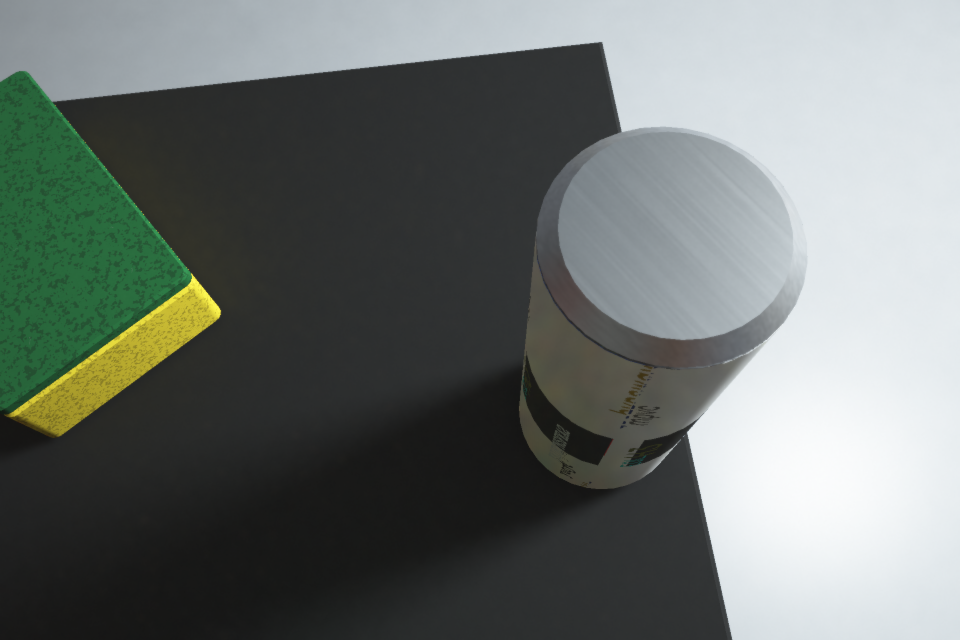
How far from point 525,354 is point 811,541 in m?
0.922

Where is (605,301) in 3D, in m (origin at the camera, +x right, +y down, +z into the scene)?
(0.023, -0.003, 0.154)

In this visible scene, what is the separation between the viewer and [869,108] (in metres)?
1.245

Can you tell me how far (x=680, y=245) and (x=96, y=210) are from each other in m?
0.203

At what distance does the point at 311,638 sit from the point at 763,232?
0.614ft

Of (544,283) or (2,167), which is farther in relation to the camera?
(2,167)

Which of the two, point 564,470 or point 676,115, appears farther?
point 676,115

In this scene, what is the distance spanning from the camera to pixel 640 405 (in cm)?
17.7

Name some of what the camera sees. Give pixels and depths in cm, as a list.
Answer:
- can [650,297]: 15.4 cm

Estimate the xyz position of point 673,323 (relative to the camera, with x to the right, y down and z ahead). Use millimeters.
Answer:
(36, 1, 152)

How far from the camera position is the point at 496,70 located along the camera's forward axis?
33.7 cm

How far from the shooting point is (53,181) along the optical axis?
0.912 ft

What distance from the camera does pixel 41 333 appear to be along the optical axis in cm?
25.8

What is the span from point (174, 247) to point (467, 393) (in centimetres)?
12.5

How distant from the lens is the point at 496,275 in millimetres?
303

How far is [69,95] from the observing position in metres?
1.280

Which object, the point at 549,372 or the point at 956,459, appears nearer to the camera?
the point at 549,372

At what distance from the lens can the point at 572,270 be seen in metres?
0.156
